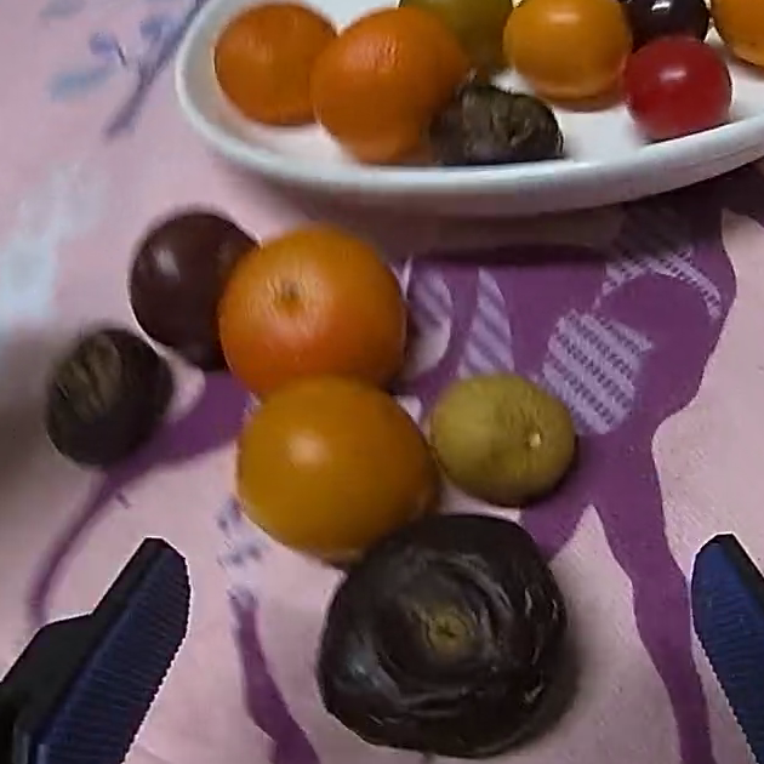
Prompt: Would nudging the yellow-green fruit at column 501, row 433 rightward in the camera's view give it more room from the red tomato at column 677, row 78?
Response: no

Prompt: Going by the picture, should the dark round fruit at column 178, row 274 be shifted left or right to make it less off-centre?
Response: right

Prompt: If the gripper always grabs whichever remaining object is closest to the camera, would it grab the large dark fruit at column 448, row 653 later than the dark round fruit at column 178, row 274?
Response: no

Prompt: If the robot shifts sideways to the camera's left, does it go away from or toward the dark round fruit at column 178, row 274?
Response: toward

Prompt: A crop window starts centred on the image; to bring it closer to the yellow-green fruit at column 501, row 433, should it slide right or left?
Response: right

